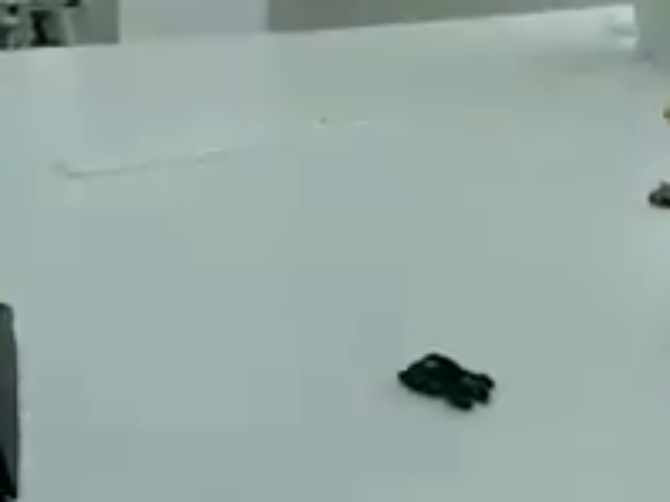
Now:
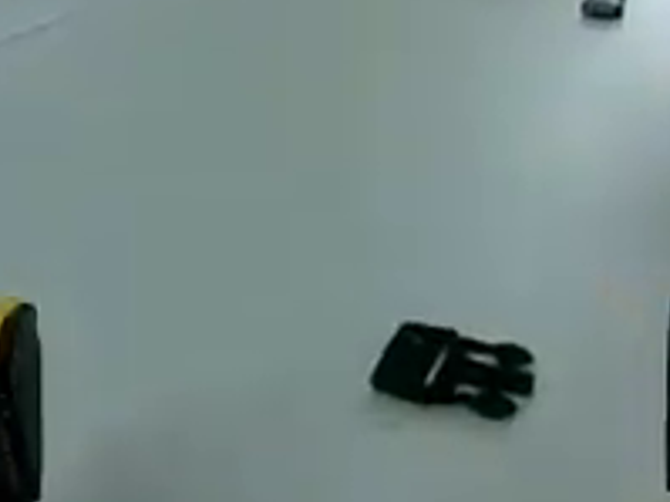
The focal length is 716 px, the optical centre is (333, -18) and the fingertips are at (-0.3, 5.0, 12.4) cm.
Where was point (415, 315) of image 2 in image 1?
[440, 351]
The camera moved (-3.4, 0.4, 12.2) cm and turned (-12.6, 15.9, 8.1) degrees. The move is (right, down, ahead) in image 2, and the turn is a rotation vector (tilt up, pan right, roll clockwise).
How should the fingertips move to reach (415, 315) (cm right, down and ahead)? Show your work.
Same point in image 1: (440, 351)
Lens distortion: too large to triangulate
Depth ≈ 15.6 cm
Right of the camera ≈ 2.0 cm
Down from the camera ≈ 7.9 cm
Offset = (right, down, depth) − fingertips = (2.0, 7.9, 15.6) − (-0.3, 5.0, 12.4) = (2.3, 2.9, 3.2) cm
Between the fingers? no
